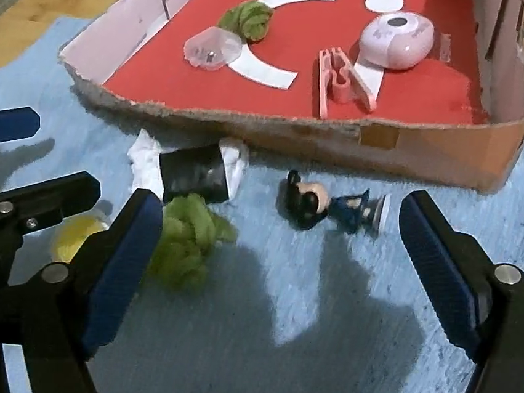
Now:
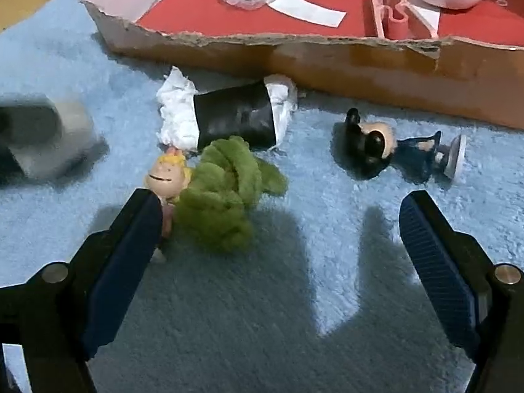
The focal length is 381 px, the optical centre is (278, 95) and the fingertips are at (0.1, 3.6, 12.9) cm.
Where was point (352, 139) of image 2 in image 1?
[292, 197]
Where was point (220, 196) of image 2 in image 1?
[180, 245]
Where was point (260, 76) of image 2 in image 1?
[216, 138]
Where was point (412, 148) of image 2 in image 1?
[342, 205]
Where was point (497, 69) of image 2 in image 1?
[413, 142]
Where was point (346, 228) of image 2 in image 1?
[286, 270]
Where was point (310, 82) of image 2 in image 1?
[260, 144]
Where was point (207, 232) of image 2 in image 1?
[169, 275]
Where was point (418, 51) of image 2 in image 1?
[341, 131]
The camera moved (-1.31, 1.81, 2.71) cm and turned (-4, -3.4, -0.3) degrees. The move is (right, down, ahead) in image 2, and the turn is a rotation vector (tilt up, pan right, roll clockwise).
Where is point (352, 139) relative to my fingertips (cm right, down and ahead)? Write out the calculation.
Same point in image 1: (292, 197)
Lens distortion: small
With the camera's turn undone = (292, 197) rotated by (4, 3.4, 0.3) degrees = (314, 169)
Parallax in x = 314 - 352 = -38 px
Pixels from centre = 314 - 278 = 36 px
Depth = (focal length * move right - pixels from centre * move ahead) / parallax = (381 * (-1.31) - 36 * 2.71) / (-38) = (-499.11 - 97.56) / (-38) = -596.67 / (-38) = 15.7 cm
Right of the camera = (x - centre x) * depth / focal length = (352 - 278) * 15.7 / 381 = 3.0 cm
Down from the camera = (y - centre y) * depth / focal length = (139 - 95) * 15.7 / 381 = 1.8 cm
From the fingertips = (right, down, depth) - fingertips = (3.0, 1.8, 15.7) - (0.1, 3.6, 12.9) = (2.9, -1.8, 2.8) cm
Between the fingers? no
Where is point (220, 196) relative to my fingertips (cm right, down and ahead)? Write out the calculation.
Same point in image 1: (180, 245)
Lens distortion: too large to triangulate
Depth ≈ 13.3 cm
Right of the camera ≈ -2.1 cm
Down from the camera ≈ 3.7 cm
From the fingertips = (right, down, depth) - fingertips = (-2.1, 3.7, 13.3) - (0.1, 3.6, 12.9) = (-2.2, 0.1, 0.4) cm
Between the fingers? maybe
